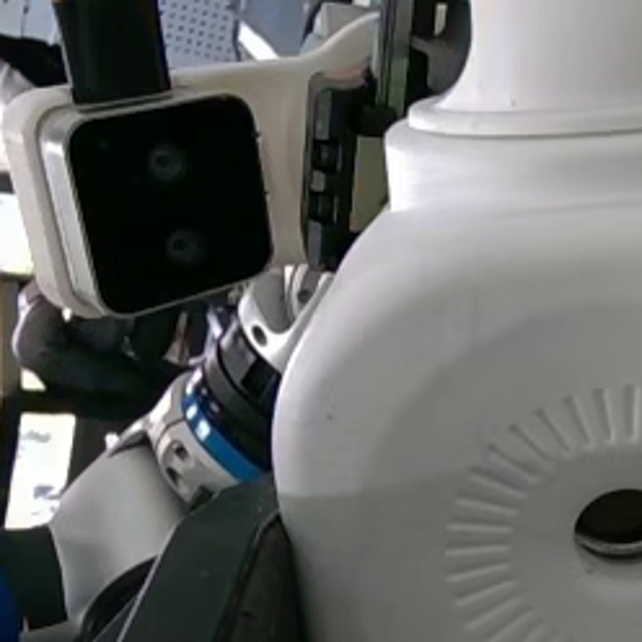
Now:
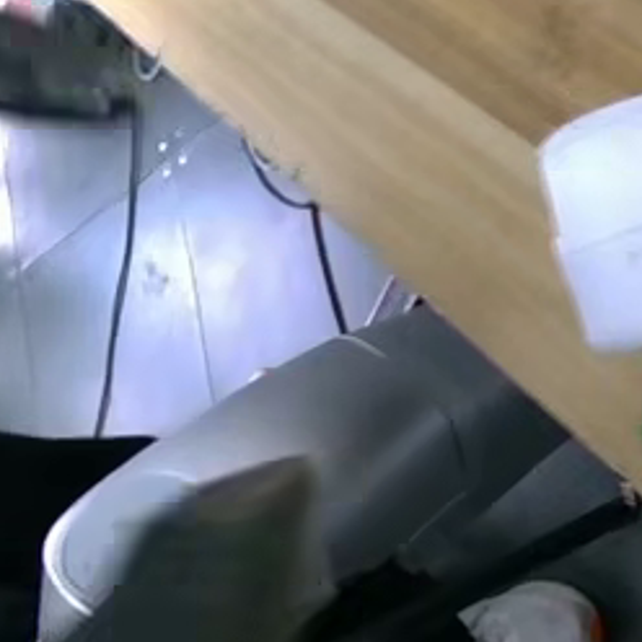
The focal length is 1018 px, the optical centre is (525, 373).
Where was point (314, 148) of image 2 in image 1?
out of view
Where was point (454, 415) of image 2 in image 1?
out of view
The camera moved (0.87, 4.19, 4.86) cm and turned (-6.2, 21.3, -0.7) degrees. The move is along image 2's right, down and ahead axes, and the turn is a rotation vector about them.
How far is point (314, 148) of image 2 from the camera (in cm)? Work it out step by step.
In image 1: out of view, so can't triangulate
Estimated depth ≈ 33.3 cm
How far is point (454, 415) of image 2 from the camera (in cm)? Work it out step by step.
In image 1: out of view, so can't triangulate
Estimated depth ≈ 43.5 cm
